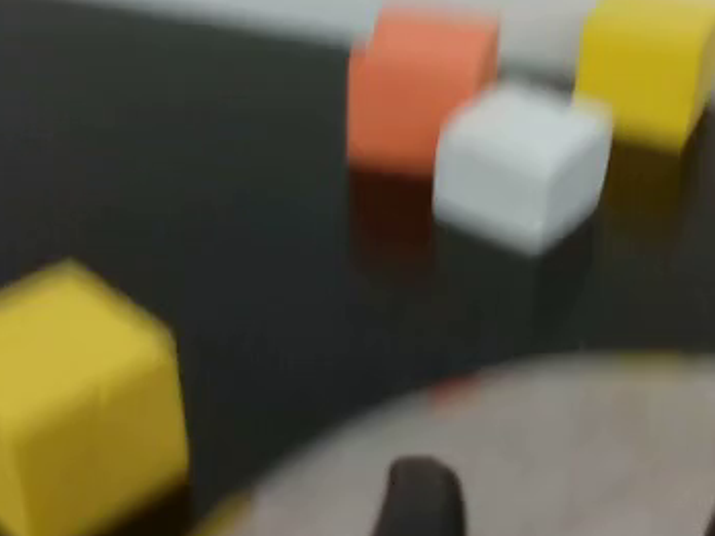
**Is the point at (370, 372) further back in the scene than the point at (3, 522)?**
yes

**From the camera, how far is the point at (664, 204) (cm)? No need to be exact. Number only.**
35

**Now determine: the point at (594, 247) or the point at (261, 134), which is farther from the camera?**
point at (261, 134)

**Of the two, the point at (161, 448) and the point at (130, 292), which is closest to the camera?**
point at (161, 448)

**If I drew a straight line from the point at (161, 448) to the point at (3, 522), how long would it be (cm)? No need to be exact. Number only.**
3

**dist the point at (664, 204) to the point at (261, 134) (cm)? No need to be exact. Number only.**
12

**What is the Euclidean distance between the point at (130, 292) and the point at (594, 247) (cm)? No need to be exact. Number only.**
12

